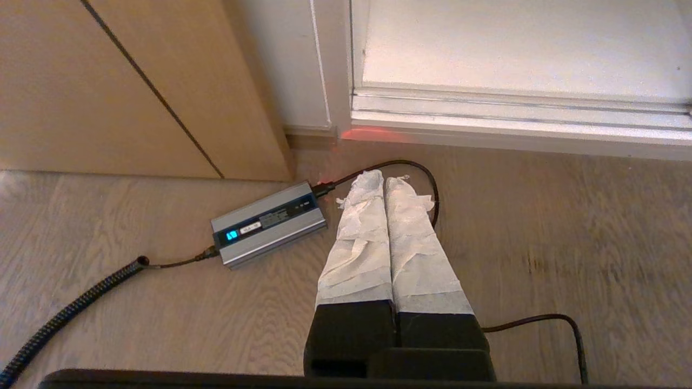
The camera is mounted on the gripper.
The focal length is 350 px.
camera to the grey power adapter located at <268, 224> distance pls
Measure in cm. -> 73.9
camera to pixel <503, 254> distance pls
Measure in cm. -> 74.1
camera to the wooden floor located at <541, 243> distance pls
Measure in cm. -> 74.7
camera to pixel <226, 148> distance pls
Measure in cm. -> 70.0
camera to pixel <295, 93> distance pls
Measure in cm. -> 73.3
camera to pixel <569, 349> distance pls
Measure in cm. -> 66.1
